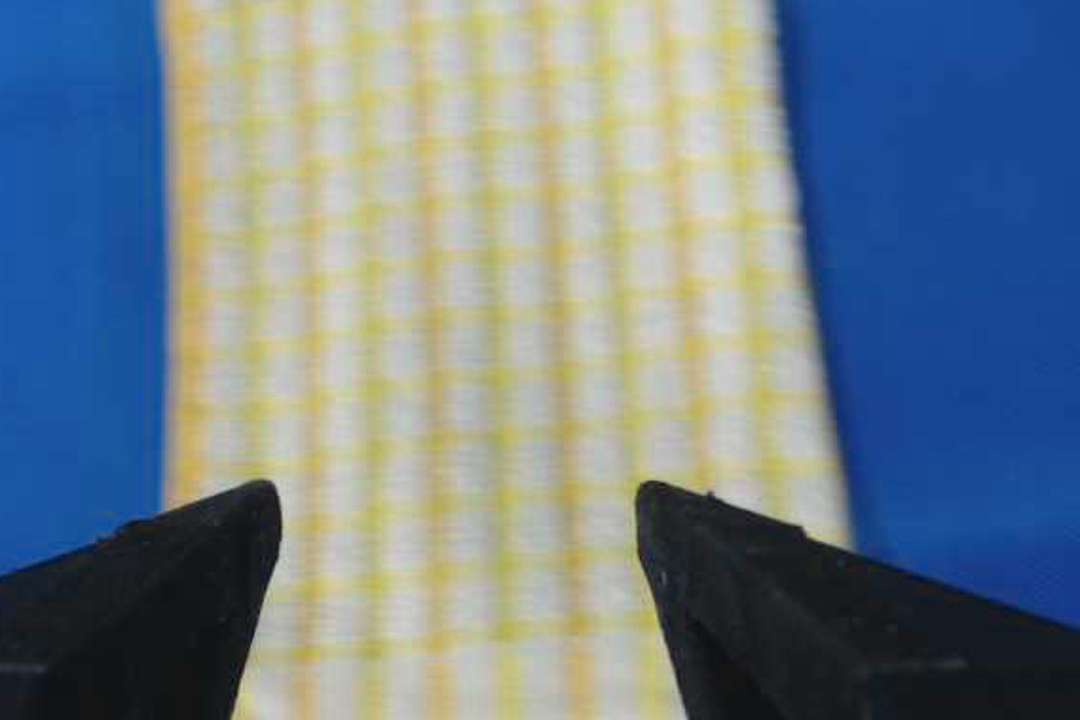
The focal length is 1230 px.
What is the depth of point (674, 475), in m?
0.250
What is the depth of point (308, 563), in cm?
25.8
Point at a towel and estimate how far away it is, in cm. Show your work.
Pixel: (492, 358)
Endpoints: (172, 379), (821, 374)
Apparent size = √((821 - 172)² + (379 - 374)²) = 649 px
Physical size ≈ 13.9 cm
Depth = focal length · physical size / apparent size = 1230 · 13.9 / 649 = 26.3 cm
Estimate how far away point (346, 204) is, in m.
0.275
